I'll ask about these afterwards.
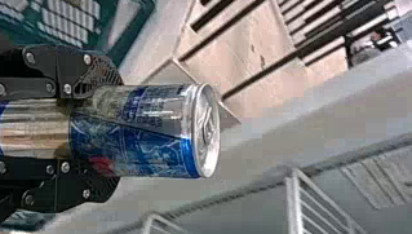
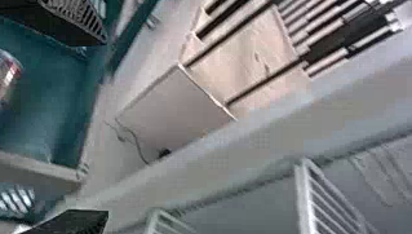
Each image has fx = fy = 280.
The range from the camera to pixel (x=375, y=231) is 0.44m.
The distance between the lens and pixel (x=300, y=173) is 0.32m.
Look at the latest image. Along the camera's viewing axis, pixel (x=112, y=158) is 1.34m out.
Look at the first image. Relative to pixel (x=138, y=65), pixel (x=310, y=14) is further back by 1.95m.
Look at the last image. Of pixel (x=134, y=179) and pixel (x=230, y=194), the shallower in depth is pixel (x=230, y=194).
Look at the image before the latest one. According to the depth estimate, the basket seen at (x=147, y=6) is 0.25m from the camera.
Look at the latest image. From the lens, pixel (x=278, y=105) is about 0.34m away.
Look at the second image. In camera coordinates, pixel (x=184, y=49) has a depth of 1.30m.
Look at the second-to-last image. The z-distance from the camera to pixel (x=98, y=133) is 0.15m.
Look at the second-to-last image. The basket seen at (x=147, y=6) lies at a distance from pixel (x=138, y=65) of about 1.34m.
